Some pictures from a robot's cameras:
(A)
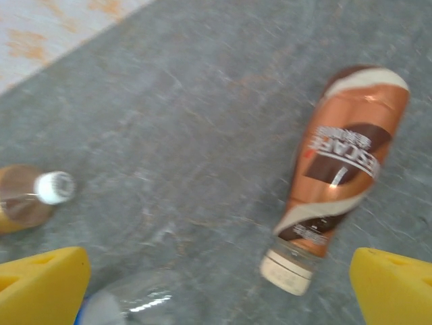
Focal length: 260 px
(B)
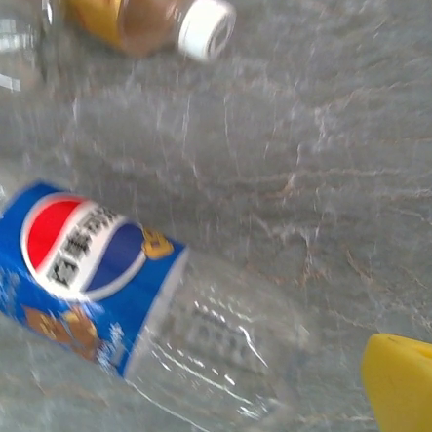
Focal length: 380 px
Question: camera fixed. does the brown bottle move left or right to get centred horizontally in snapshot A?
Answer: left

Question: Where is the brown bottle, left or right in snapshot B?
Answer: left

